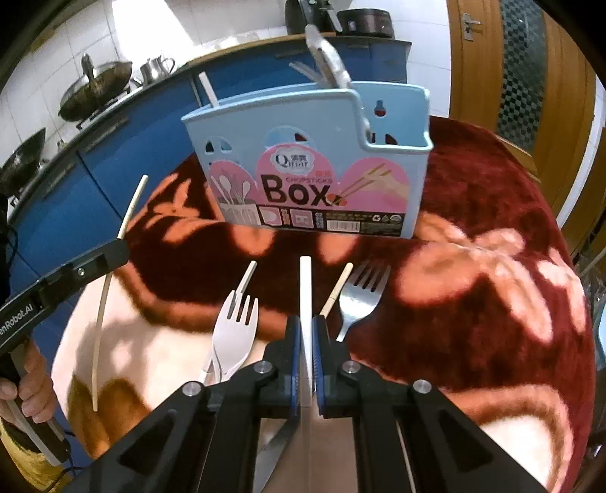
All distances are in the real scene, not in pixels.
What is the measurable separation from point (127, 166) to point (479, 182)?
0.769 metres

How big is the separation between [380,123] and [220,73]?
25.01 inches

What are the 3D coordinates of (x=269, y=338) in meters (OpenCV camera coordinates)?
(-0.021, 0.047, 0.139)

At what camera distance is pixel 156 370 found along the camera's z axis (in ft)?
0.446

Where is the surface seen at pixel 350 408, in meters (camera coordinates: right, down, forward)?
(0.016, 0.049, 0.066)

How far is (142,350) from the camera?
0.147 meters

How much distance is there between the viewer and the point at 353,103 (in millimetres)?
106

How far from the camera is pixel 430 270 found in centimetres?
14.6

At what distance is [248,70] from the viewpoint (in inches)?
20.79

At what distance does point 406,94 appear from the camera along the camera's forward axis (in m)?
0.131

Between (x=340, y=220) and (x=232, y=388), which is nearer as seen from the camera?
(x=232, y=388)

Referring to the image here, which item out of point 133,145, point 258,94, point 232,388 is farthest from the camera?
point 133,145

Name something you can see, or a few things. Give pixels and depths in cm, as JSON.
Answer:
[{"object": "metal fork", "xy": [360, 300], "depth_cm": 13.4}, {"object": "red floral blanket", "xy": [492, 303], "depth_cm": 11.9}, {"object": "white plastic fork", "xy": [234, 334], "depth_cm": 13.6}, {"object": "white flat stick", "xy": [305, 288], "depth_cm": 12.6}]

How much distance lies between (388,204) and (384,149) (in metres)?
0.043

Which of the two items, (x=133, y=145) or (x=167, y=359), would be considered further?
(x=133, y=145)

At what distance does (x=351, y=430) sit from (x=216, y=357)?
9.0 cm

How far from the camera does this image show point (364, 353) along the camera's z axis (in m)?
0.123

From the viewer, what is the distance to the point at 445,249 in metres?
0.154
